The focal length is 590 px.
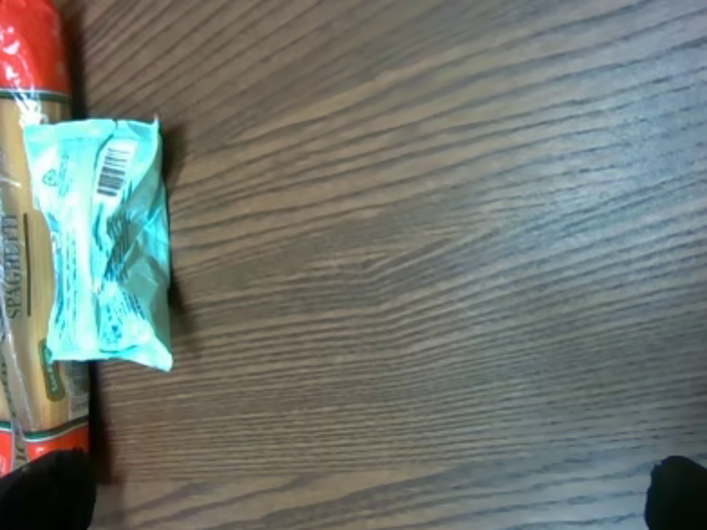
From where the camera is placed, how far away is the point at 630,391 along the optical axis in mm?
205

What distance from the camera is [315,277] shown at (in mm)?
267

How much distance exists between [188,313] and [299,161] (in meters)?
0.103

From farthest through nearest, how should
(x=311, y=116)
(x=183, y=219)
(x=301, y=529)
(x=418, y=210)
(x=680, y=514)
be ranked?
1. (x=183, y=219)
2. (x=301, y=529)
3. (x=311, y=116)
4. (x=418, y=210)
5. (x=680, y=514)

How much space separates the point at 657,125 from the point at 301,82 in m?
0.147

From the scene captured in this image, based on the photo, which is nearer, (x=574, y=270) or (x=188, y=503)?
(x=574, y=270)

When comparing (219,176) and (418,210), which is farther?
(219,176)

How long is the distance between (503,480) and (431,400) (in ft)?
0.138

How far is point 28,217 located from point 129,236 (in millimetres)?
62

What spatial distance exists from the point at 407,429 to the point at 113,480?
0.656ft

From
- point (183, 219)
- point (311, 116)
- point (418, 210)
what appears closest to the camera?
point (418, 210)

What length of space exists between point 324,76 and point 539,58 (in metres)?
0.092

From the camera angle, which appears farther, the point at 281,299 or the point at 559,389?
the point at 281,299

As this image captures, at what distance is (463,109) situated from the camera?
0.227 m

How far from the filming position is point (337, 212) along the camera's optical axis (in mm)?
258

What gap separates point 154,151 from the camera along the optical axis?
0.924ft

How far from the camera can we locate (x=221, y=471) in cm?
30.5

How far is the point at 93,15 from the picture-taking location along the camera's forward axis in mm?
325

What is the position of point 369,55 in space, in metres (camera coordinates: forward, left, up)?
(0.245, -0.007, 0.088)

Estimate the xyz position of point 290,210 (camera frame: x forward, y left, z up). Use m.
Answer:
(0.271, 0.029, 0.025)

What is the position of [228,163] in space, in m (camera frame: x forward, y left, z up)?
(0.286, 0.060, 0.049)

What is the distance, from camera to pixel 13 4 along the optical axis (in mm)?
301

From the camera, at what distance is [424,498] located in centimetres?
24.9
